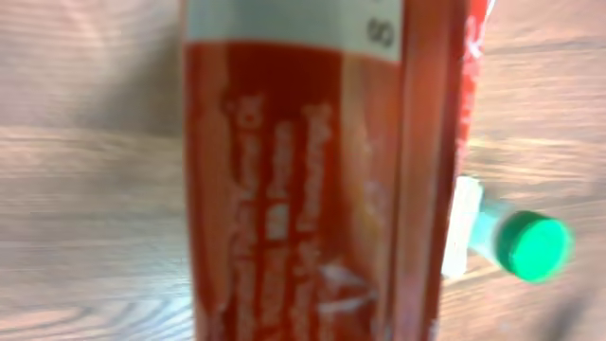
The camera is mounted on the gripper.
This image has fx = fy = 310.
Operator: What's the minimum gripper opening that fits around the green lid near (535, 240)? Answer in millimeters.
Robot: Around 72 millimeters across.
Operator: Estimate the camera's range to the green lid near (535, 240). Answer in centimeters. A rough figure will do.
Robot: The green lid near (535, 240) sits about 30 centimeters away.
